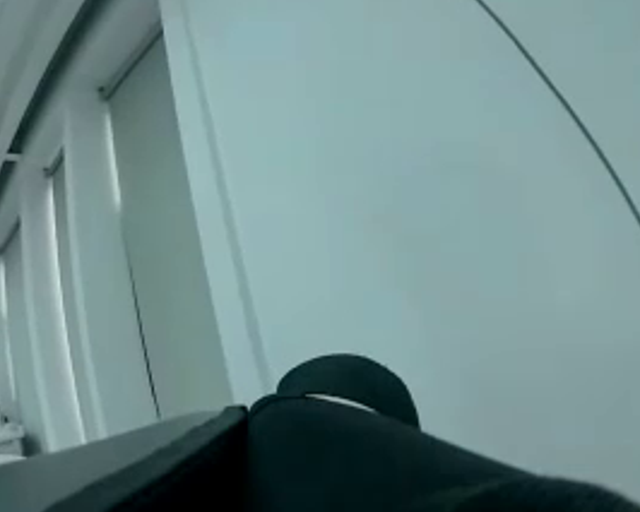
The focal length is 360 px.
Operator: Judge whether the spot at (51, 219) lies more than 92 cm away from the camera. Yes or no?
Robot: Yes.
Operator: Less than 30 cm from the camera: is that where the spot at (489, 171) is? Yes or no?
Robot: No.
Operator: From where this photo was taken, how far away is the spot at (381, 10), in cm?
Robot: 66.6 cm.
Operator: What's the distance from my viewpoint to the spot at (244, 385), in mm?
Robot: 815 mm.
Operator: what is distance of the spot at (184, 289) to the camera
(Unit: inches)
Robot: 51.1 in.
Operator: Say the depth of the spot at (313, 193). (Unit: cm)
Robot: 75.1 cm.
